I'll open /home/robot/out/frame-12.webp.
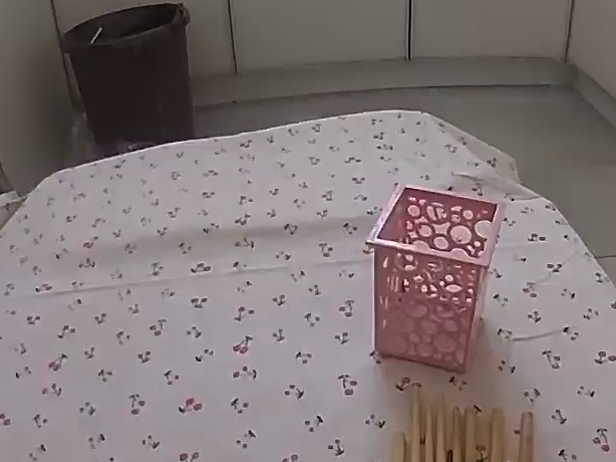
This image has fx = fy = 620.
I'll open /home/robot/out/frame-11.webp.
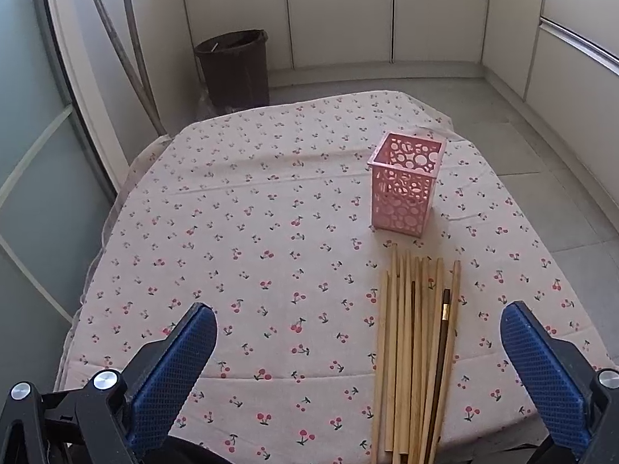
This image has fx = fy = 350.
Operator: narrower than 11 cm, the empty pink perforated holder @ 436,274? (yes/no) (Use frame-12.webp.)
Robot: yes
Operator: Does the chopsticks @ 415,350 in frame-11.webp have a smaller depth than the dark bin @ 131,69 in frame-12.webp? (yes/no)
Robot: yes
